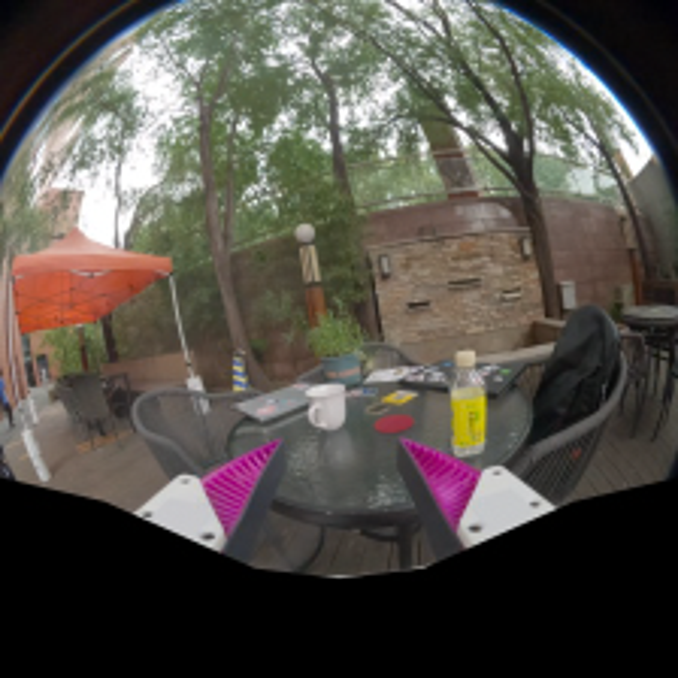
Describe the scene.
An outdoor patio has a round glass table surrounded by dark woven chairs, with a white mug, a drink bottle, a red disc and other items on top. Behind it are trees, a stone-faced wall and an orange canopy on the left. Two gripper fingers with magenta ribbed parts reach in from the bottom.
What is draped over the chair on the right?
Something black, like a bag or jacket
In three-dimensional space, how far apart are the cup at (328, 407) and the bottle at (467, 410)? Tell me briefly.
My estimate is 1.0 ft.
If I'm looking through this camera, how far away is pixel (404, 289)? Tell me briefly.
11.1 ft from the camera.
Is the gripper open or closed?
Open
What's the z-distance of the bottle at (467, 410) from the camera? Tell me briefly.
The bottle at (467, 410) sits about 1.2 ft away.
Find the difference in distance from the camera, pixel (513, 346) versus pixel (340, 449). Tell me briefly.
Pixel (513, 346) is 9.3 ft farther back.
